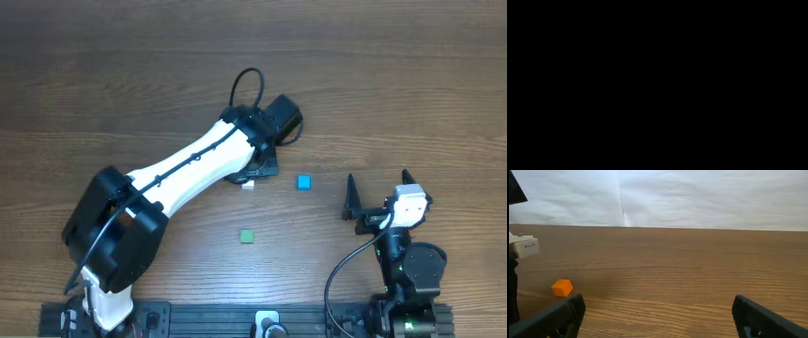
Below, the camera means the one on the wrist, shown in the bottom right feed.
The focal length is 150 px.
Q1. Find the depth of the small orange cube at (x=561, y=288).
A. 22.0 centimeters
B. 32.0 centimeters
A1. B.

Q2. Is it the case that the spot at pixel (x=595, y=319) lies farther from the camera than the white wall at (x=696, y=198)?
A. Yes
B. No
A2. B.

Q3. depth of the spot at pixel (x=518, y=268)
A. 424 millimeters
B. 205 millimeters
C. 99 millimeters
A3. A.

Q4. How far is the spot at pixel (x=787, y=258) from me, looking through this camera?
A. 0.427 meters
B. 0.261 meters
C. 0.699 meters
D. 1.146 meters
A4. A.

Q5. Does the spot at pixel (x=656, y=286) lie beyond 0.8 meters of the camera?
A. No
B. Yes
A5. A.

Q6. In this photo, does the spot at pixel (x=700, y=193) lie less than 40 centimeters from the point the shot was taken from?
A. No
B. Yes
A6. A.

